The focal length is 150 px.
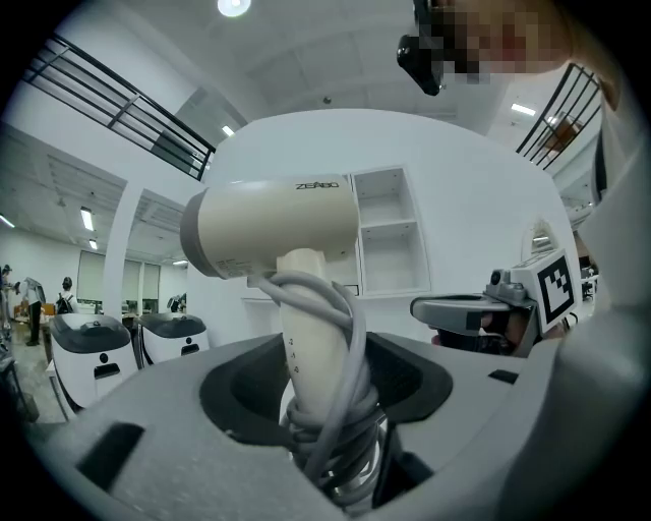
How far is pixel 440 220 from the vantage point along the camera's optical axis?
0.766m

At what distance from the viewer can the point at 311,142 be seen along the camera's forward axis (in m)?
1.206

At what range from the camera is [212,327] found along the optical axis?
4.044 feet

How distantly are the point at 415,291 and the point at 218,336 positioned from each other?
163.8 cm

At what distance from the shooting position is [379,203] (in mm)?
931

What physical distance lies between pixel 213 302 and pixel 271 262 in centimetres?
162.3

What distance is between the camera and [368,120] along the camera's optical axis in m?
1.068

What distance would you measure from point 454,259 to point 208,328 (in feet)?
6.895

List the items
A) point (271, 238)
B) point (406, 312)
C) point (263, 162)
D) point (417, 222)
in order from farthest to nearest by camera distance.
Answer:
point (263, 162), point (406, 312), point (417, 222), point (271, 238)

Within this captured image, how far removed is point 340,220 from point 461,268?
0.937 m

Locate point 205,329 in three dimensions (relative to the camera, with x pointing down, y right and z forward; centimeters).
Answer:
(62.6, -106.1, 108.5)

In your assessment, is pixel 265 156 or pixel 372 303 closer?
pixel 372 303

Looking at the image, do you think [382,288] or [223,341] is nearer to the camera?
[382,288]

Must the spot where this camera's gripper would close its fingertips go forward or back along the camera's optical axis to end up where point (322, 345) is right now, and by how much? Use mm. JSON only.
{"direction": "back", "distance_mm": 19}

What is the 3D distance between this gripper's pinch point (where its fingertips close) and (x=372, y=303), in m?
0.792

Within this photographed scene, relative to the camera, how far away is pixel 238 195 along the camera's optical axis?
4.02 inches

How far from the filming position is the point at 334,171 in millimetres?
1063

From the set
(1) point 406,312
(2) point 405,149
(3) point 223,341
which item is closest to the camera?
(1) point 406,312

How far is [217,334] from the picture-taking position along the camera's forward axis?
3.918 feet

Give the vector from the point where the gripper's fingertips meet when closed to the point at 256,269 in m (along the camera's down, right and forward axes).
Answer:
(-0.045, -0.061, 0.001)

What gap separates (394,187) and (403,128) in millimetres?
667

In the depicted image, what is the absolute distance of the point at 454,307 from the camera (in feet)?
0.402

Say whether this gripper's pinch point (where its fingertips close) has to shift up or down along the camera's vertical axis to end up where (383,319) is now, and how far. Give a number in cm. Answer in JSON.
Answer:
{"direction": "down", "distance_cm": 28.6}

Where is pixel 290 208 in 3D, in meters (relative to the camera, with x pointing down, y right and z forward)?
(-0.036, -0.025, 0.105)

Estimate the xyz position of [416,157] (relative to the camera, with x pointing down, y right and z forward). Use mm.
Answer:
(-717, 639, 877)

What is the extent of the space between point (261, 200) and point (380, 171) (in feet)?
2.695
